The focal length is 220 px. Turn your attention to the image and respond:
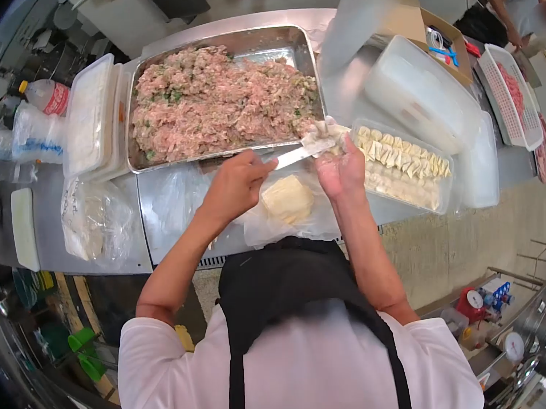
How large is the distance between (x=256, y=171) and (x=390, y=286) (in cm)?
29.4

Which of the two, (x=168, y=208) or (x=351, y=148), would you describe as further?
(x=168, y=208)

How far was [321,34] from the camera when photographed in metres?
0.472

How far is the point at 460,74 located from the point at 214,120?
0.796 metres

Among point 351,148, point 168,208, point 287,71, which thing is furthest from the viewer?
point 168,208

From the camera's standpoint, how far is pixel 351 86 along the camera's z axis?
539 millimetres

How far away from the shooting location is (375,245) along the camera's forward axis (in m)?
0.329

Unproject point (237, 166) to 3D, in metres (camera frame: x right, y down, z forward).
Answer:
(-0.051, -0.053, 0.308)

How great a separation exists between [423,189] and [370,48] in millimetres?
452

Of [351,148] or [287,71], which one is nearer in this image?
[351,148]

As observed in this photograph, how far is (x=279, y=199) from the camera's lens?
48.0 cm

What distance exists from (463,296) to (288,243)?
1.739m

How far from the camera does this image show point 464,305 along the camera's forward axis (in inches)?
44.65

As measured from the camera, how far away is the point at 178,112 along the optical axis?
0.449 m

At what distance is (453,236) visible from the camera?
146.1 cm

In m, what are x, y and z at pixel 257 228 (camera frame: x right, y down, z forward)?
(-0.034, 0.050, 0.476)

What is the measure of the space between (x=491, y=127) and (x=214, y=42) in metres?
0.902

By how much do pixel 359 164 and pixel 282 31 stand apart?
0.413 m

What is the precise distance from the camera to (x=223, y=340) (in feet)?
0.712

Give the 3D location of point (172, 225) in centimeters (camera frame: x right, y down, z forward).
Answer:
(-25.4, 5.3, 51.9)

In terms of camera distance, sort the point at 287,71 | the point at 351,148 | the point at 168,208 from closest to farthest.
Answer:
the point at 351,148
the point at 287,71
the point at 168,208

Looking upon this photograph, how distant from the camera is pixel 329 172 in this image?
0.345 m
